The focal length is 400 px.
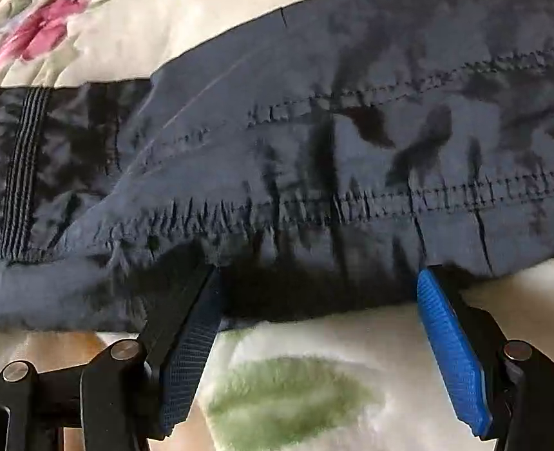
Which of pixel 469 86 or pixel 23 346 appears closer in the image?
pixel 469 86

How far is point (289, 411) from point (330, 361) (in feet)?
0.069

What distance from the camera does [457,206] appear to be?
0.111 meters

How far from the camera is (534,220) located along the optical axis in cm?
10.2

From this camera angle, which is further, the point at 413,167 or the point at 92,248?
the point at 92,248

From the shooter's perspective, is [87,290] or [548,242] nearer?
[548,242]

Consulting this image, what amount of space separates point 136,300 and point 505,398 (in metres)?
0.117

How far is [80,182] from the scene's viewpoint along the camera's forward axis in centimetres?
18.2

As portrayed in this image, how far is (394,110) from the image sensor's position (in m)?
0.125

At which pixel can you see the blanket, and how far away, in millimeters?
(357, 427), 108 millimeters

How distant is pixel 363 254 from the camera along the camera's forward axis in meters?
0.119

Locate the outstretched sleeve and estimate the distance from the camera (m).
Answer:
(388, 144), 0.121 m

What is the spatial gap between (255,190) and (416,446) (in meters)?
0.094

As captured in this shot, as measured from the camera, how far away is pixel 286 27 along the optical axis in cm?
15.8

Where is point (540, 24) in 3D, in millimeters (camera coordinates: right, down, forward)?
(99, -74, 113)

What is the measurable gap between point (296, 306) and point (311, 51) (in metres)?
0.094

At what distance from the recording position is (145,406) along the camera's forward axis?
0.234 feet

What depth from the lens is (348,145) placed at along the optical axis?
125mm

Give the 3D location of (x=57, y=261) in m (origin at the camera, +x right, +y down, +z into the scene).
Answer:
(-0.093, 0.018, 0.151)
